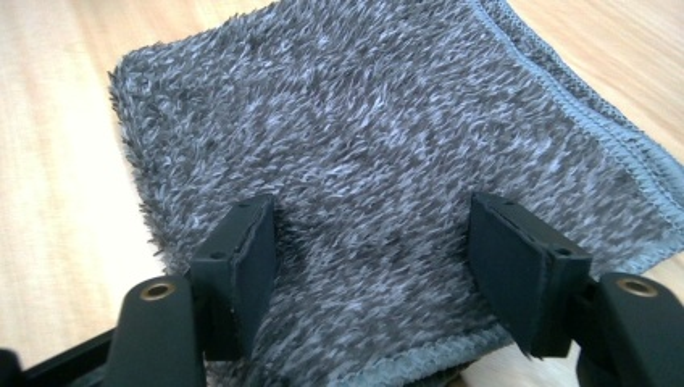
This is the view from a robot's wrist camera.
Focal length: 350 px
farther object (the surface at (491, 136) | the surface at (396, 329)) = the surface at (491, 136)
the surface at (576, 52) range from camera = 14.9 centimetres
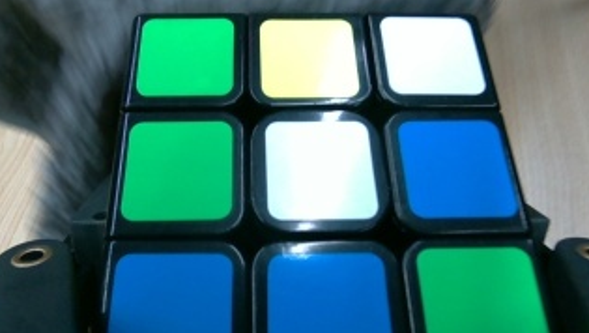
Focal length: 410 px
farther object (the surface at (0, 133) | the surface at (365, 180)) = the surface at (0, 133)
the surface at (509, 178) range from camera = 7.5 centimetres
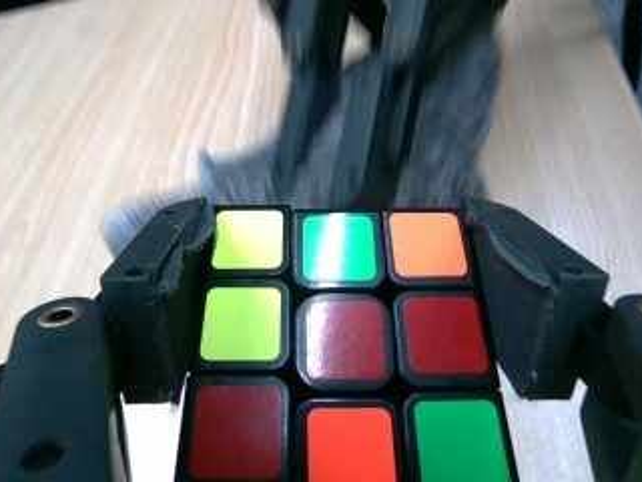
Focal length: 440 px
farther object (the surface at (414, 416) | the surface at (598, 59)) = the surface at (598, 59)
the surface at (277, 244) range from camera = 8.0 centimetres
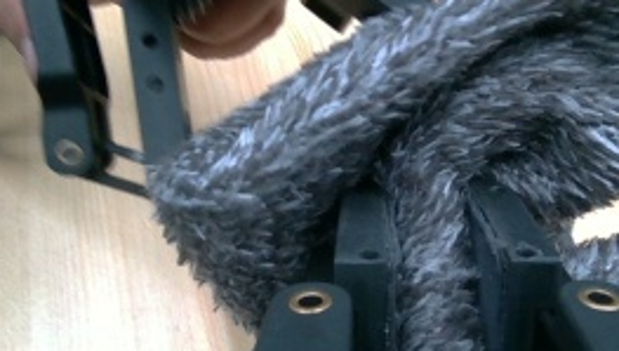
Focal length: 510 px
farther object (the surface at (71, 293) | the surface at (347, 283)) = the surface at (71, 293)
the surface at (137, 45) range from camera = 12.2 centimetres
